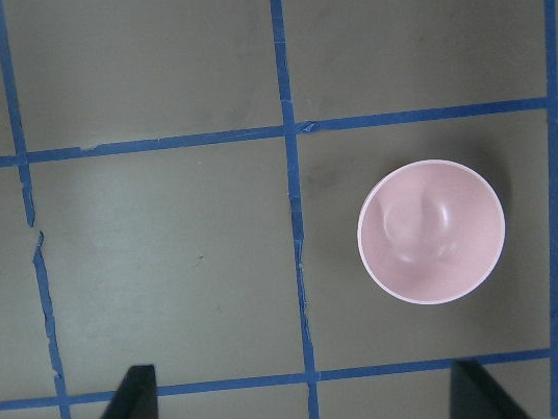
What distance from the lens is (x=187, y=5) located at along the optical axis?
0.412 m

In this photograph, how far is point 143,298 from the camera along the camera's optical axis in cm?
45.6

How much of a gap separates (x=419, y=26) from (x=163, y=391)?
414 millimetres

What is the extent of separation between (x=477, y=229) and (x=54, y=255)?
0.382 m

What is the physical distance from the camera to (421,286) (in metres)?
0.423

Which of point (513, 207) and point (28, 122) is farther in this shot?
point (513, 207)

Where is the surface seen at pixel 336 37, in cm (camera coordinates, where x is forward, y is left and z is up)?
(42.1, -5.0, 15.0)

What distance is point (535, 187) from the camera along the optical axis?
45.0cm

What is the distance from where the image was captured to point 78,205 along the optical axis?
439 mm

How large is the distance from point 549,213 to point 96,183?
0.418 m

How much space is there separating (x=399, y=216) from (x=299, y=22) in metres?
0.195

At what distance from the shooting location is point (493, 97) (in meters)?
0.434

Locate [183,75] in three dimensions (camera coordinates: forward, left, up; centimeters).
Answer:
(42.2, 8.4, 11.8)

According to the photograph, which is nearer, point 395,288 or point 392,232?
point 395,288

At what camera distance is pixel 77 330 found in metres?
0.460

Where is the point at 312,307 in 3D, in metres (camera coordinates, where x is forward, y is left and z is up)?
(0.463, -0.032, -0.094)

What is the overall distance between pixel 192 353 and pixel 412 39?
0.354 m

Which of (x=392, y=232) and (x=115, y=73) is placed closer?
(x=115, y=73)

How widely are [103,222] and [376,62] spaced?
28.6 centimetres

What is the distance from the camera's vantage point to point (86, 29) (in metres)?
0.413

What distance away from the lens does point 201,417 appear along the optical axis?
0.479m
